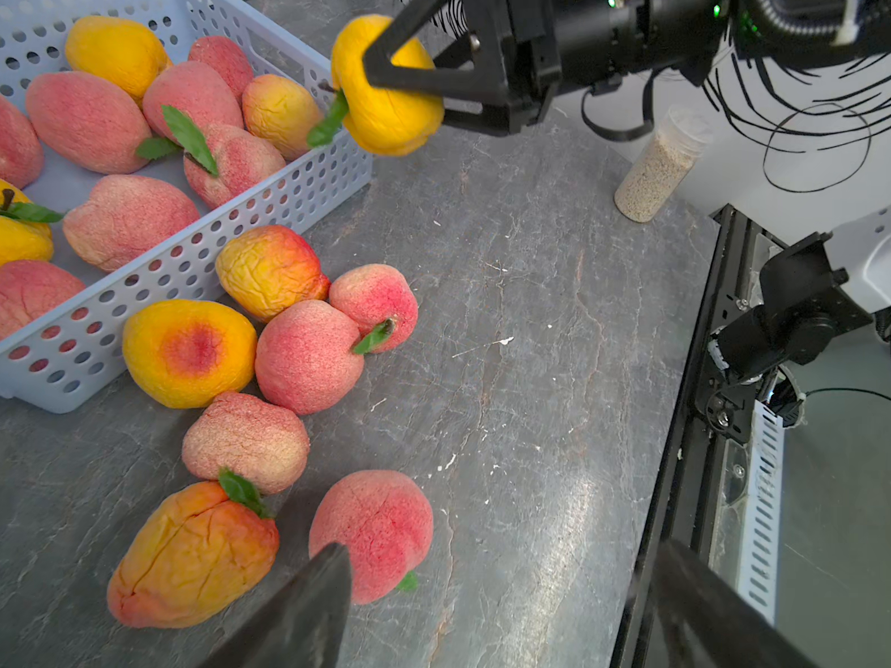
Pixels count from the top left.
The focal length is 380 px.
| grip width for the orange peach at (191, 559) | 6.0 centimetres |
